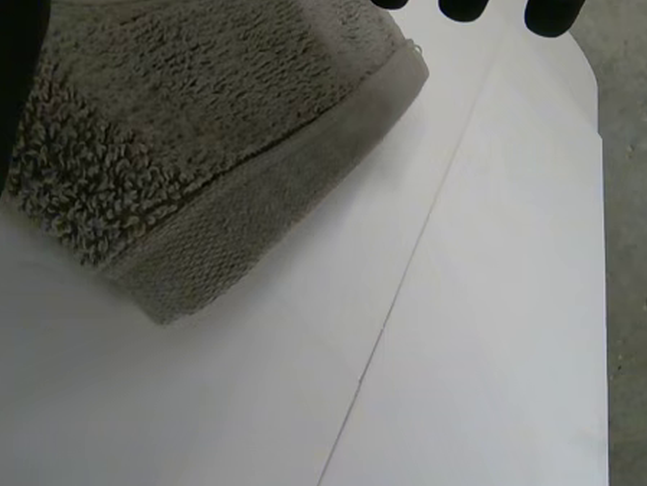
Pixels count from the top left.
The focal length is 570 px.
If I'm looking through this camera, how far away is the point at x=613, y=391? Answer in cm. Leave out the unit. 86.3
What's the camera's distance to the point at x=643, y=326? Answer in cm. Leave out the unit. 77.7
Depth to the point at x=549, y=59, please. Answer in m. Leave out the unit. 0.470
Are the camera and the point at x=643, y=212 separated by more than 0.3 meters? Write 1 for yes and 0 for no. 1
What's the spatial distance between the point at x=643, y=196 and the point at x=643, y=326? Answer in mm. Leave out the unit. 201
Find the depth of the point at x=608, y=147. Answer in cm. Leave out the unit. 65.1
